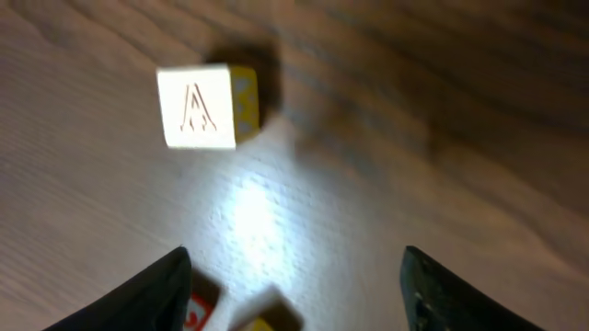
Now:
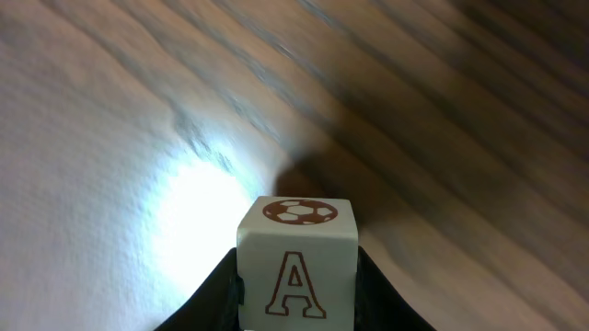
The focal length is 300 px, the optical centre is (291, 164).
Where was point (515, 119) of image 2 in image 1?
[446, 41]
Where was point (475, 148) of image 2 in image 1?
[417, 73]
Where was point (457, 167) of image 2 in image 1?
[405, 92]
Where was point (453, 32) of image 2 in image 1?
out of view
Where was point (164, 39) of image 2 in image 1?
[166, 29]
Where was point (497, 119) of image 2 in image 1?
[430, 44]
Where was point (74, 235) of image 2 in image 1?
[121, 192]
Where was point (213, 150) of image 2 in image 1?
hidden
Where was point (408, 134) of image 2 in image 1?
[357, 70]
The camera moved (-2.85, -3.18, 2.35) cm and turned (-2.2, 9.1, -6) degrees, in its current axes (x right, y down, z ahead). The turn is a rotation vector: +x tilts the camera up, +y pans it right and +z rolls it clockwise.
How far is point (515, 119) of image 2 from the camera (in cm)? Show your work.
Same point in image 1: (446, 41)
Lens distortion: small
With the camera's turn undone = (446, 41) rotated by (2.2, -9.1, 6) degrees = (403, 50)
Disparity in x = 403 - 515 = -112 px
Pixels from centre = 403 - 291 = 112 px
Depth = (focal length · move right - pixels from centre · move ahead) / disparity = (300 · (-2.85) - 112 · 2.35) / (-112) = (-855 - 263.2) / (-112) = -1118.2 / (-112) = 10.0 cm
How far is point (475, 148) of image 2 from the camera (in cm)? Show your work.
Same point in image 1: (417, 73)
Lens distortion: small
With the camera's turn undone = (417, 73) rotated by (2.2, -9.1, 6) degrees = (374, 76)
Disparity in x = 374 - 475 = -101 px
Pixels from centre = 374 - 291 = 83 px
Depth = (focal length · move right - pixels from centre · move ahead) / disparity = (300 · (-2.85) - 83 · 2.35) / (-101) = (-855 - 195.05) / (-101) = -1050.05 / (-101) = 10.4 cm
